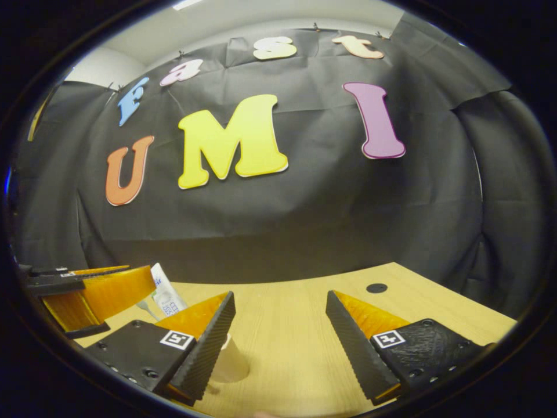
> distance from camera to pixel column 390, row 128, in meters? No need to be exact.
Estimated at 0.43m.
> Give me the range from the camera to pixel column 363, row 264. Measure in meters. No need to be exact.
Estimated at 0.49m.
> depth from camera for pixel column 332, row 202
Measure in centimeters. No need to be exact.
Depth: 49cm.
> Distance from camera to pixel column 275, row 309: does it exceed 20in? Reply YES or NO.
NO
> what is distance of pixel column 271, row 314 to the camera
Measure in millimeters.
I'd say 329mm.
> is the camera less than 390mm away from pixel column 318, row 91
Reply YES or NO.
NO
